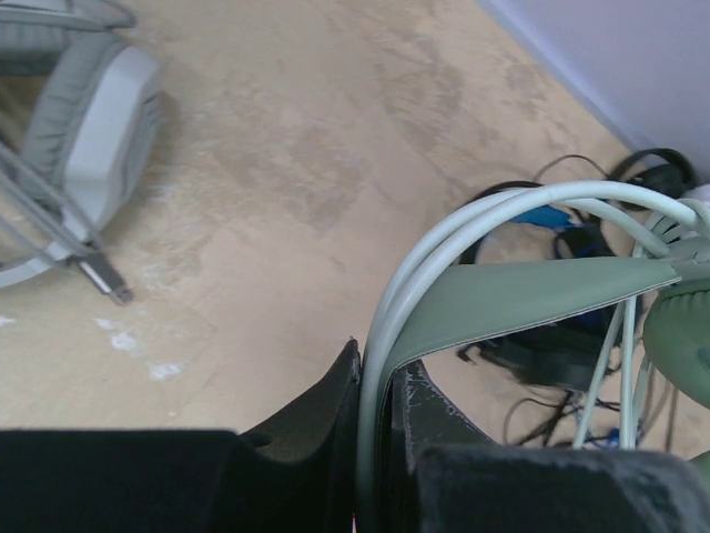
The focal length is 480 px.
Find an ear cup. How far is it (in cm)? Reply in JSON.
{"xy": [70, 88], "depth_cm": 25.5}
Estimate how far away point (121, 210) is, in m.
0.352
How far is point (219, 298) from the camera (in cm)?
38.3
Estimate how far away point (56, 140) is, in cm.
25.7
